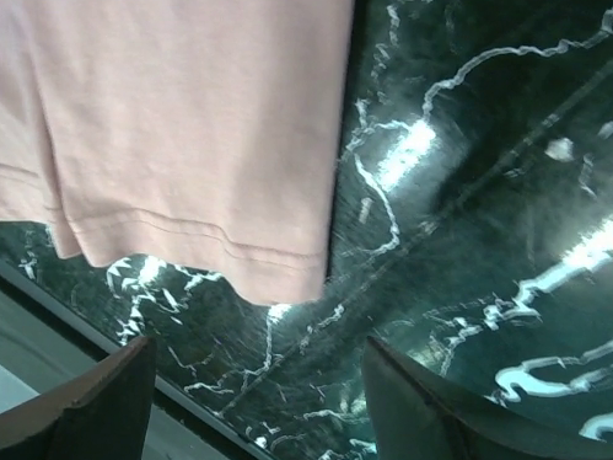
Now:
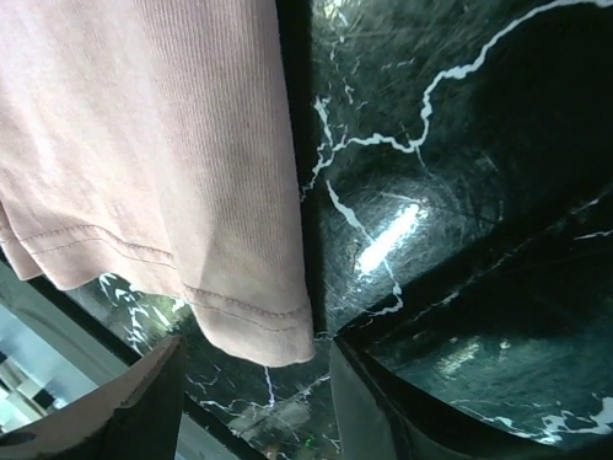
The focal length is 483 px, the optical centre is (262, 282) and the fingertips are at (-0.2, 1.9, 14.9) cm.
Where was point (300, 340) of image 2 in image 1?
[318, 279]
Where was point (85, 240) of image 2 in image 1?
[126, 222]
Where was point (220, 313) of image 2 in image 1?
[258, 263]
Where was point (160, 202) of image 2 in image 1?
[228, 175]
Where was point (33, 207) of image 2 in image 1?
[87, 192]
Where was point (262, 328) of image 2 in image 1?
[293, 270]
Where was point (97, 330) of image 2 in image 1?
[76, 334]
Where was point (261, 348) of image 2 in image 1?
[287, 288]
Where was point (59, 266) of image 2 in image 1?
[100, 244]
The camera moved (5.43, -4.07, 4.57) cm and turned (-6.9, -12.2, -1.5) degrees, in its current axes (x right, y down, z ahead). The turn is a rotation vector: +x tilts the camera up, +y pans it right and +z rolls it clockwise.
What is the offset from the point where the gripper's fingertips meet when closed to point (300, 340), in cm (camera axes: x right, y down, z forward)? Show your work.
Same point in image 1: (318, 279)
Lens distortion: small
Corrected for the turn = (318, 279) rotated by (6.9, 12.2, 1.5) degrees = (428, 222)
Disparity in x = 428 − 300 = 128 px
Pixels from centre = 428 − 262 = 166 px
Depth = (focal length × move right − pixels from centre × move ahead) ÷ disparity = (483 × 5.43 − 166 × 4.57) ÷ 128 = (2622.69 − 758.62) ÷ 128 = 1864.07 ÷ 128 = 14.6 cm
Right of the camera = (x − centre x) × depth ÷ focal length = (300 − 262) × 14.6 ÷ 483 = 1.1 cm
Down from the camera = (y − centre y) × depth ÷ focal length = (340 − 282) × 14.6 ÷ 483 = 1.8 cm
From the fingertips = (right, down, depth) − fingertips = (1.1, 1.8, 14.6) − (-0.2, 1.9, 14.9) = (1.3, -0.1, -0.3) cm
Would closing now pinch that exact spot? yes
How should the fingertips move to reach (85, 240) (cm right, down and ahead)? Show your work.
Same point in image 1: (126, 222)
Lens distortion: small
Corrected for the turn = (126, 222) rotated by (6.9, 12.2, 1.5) degrees = (233, 163)
Disparity in x = 233 − 85 = 148 px
Pixels from centre = 233 − 262 = -29 px
Depth = (focal length × move right − pixels from centre × move ahead) ÷ disparity = (483 × 5.43 − (-29) × 4.57) ÷ 148 = (2622.69 − (-132.53)) ÷ 148 = 2755.22 ÷ 148 = 18.6 cm
Right of the camera = (x − centre x) × depth ÷ focal length = (85 − 262) × 18.6 ÷ 483 = -6.8 cm
Down from the camera = (y − centre y) × depth ÷ focal length = (240 − 282) × 18.6 ÷ 483 = -1.6 cm
From the fingertips = (right, down, depth) − fingertips = (-6.8, -1.6, 18.6) − (-0.2, 1.9, 14.9) = (-6.6, -3.5, 3.7) cm
Would closing now pinch that exact spot? no
